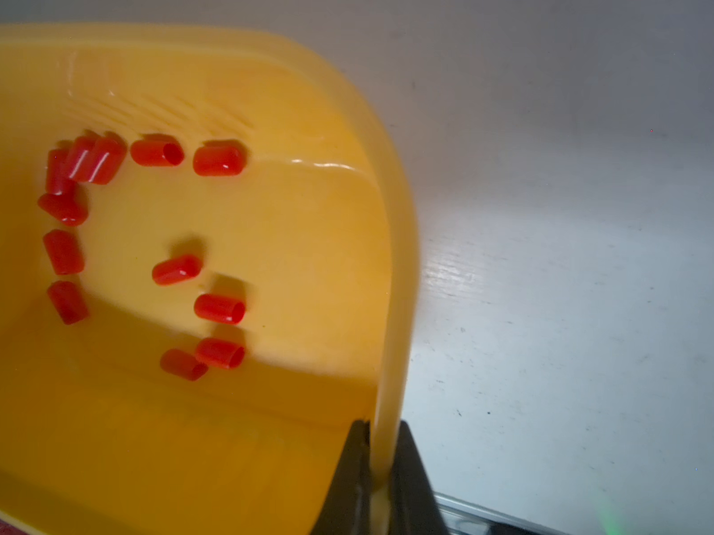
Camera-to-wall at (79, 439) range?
6.1 inches

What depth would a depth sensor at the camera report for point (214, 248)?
6.2 inches

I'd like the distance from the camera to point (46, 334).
7.1 inches

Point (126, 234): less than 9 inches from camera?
yes

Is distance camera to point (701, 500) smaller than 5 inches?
no

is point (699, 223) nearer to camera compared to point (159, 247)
yes

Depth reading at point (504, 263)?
5.7 inches

